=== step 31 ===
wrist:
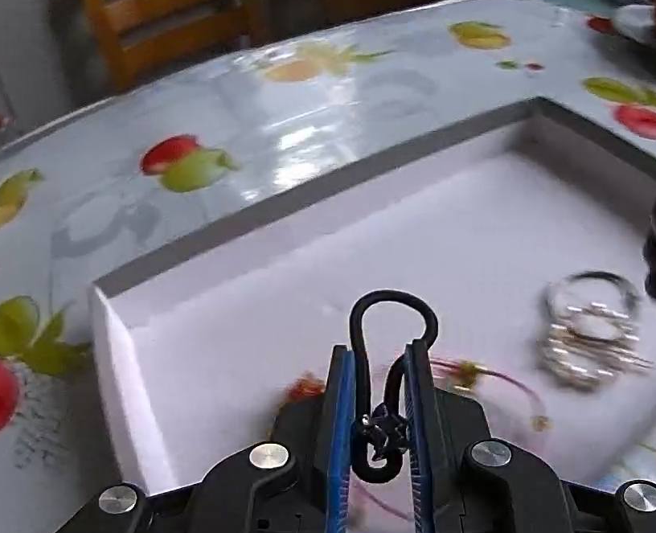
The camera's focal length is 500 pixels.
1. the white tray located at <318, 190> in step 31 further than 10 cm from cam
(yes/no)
yes
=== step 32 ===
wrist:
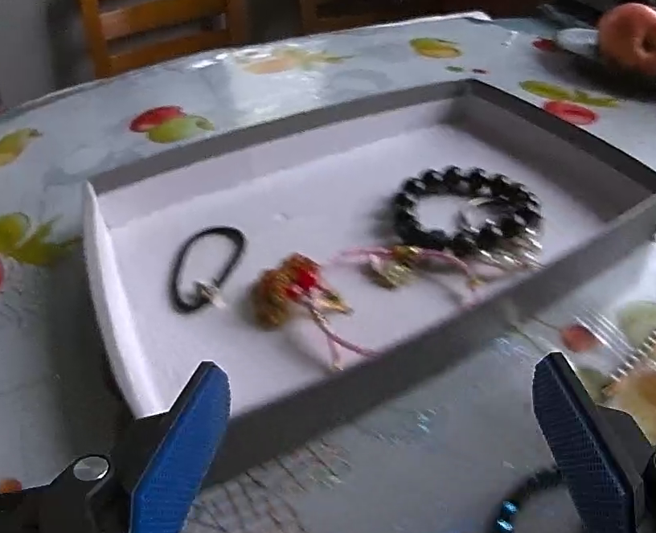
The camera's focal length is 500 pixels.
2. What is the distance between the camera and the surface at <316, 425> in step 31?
9.3 cm
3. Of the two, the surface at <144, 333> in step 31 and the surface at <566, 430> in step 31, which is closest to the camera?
the surface at <566, 430> in step 31
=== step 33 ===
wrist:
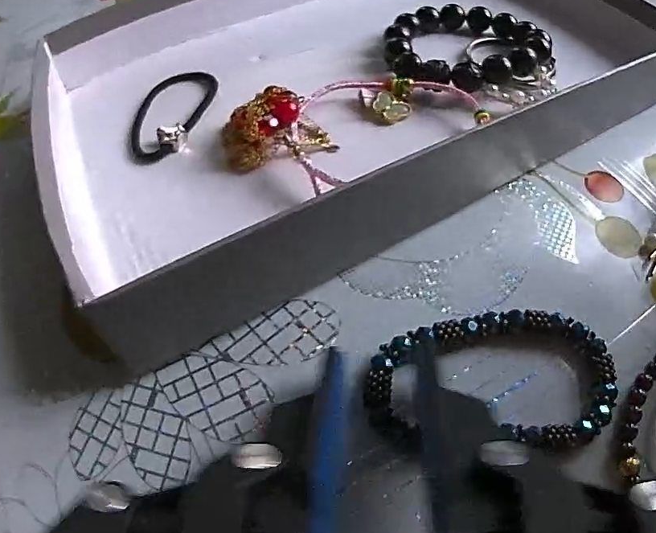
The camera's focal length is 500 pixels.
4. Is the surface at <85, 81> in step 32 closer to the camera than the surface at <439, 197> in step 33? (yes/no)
no
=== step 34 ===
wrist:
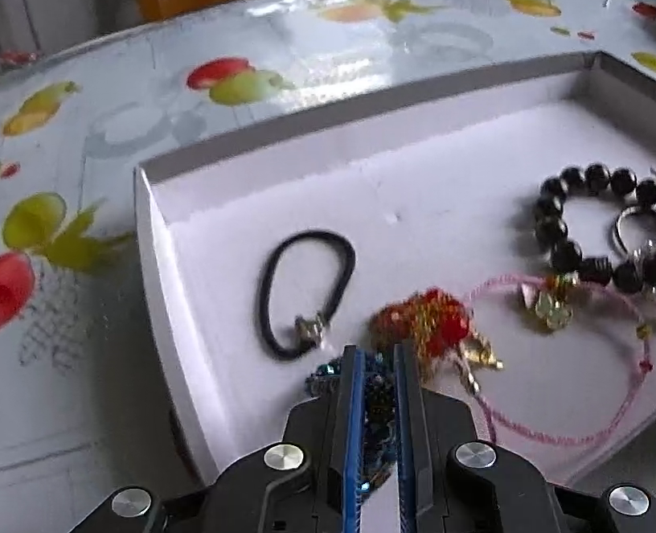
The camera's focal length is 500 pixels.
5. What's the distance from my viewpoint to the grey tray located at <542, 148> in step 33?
16.8 cm
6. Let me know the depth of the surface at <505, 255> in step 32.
24.1 cm
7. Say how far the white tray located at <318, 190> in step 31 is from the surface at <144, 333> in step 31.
11.9 cm
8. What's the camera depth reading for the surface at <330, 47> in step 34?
37.3 cm
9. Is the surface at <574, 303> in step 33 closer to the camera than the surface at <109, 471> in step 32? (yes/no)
no
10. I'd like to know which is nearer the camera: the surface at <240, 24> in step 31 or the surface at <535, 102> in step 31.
the surface at <535, 102> in step 31
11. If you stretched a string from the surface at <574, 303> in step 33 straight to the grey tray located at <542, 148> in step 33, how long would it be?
6.1 cm
